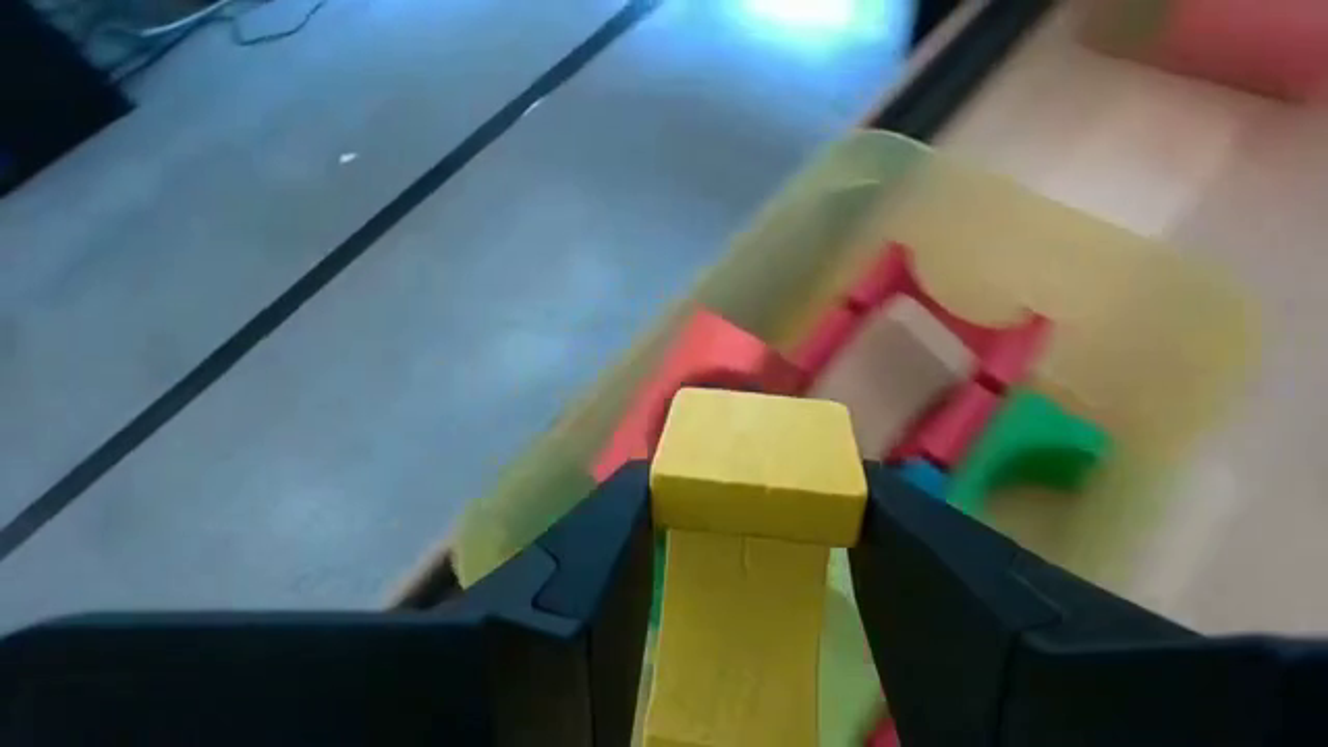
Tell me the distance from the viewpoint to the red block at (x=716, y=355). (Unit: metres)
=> 0.188m
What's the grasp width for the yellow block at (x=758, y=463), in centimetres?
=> 3.0cm
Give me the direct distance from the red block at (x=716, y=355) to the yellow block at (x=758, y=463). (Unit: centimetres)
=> 9.3cm
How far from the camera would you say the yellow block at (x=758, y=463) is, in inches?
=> 3.8in
